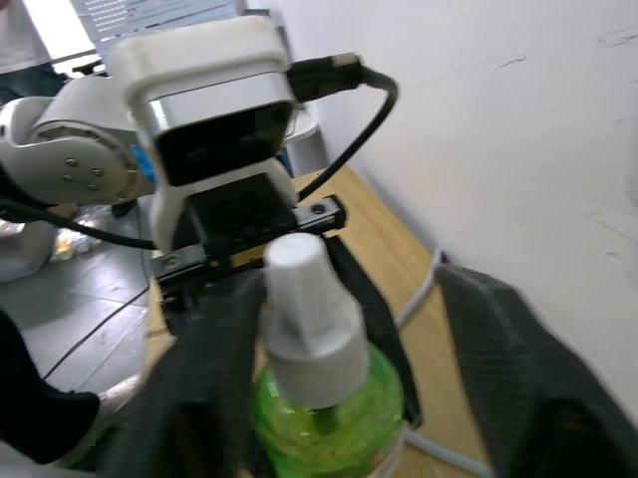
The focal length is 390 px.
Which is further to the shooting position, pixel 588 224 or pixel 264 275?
pixel 588 224

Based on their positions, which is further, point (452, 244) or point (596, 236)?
point (452, 244)

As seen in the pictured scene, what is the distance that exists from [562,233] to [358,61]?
0.549 feet

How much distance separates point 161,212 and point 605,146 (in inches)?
7.96

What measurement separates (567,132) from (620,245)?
2.48 inches

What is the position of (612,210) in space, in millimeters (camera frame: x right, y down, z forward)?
(147, -14, 191)

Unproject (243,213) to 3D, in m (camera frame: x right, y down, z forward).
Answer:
(-0.028, -0.009, 0.146)

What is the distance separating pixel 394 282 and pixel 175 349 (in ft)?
1.022

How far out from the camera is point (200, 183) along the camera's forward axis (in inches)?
5.50

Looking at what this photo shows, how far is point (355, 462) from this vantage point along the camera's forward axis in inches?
3.93

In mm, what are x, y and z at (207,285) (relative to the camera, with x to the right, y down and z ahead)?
(-40, 17, 144)

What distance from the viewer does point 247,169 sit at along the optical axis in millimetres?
145

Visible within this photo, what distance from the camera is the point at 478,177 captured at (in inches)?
11.60

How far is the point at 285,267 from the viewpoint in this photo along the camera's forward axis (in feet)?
0.285

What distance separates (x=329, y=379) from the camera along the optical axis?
0.095 metres

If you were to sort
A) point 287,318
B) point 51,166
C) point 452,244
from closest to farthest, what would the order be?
1. point 287,318
2. point 51,166
3. point 452,244

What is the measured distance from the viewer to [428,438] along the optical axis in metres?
0.250

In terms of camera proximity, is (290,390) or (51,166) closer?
(290,390)

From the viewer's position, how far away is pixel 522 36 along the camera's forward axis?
0.687 ft

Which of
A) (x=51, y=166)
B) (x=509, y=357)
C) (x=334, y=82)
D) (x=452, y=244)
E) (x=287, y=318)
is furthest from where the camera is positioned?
(x=452, y=244)

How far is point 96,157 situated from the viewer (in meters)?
0.203

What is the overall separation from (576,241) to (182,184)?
21.3 cm
